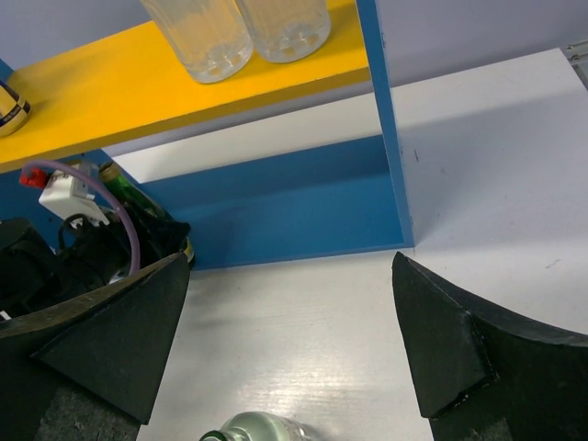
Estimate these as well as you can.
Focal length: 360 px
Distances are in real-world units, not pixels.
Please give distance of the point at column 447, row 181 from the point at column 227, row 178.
~35.7 centimeters
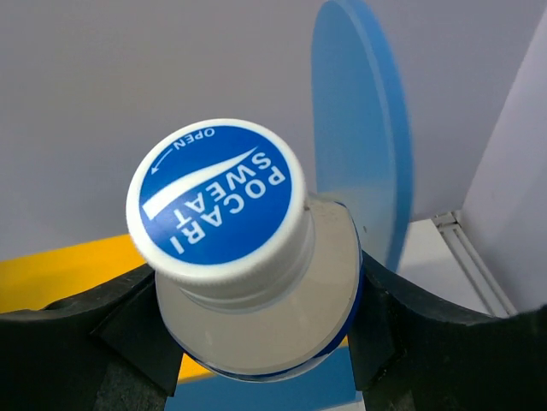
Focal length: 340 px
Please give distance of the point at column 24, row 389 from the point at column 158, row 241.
~3.1 centimeters
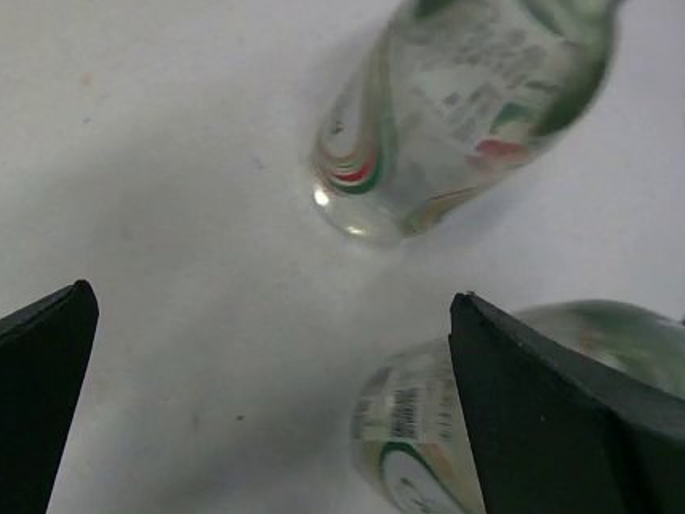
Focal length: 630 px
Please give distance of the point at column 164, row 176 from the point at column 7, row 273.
~6.9 centimeters
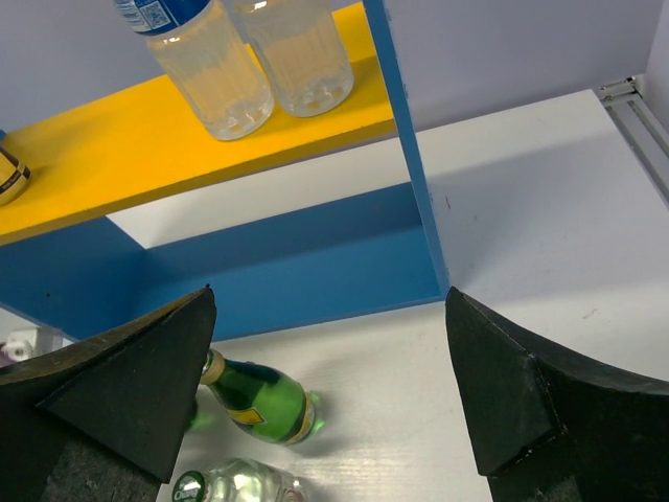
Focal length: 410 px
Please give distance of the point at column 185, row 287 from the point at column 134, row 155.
~29.7 centimeters
